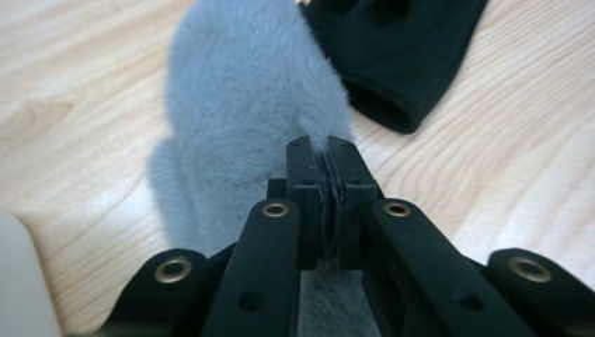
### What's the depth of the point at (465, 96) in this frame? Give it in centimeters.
17.0 centimeters

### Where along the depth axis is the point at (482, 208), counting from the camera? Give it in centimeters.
14.8 centimeters

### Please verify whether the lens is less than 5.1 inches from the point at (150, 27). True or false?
false

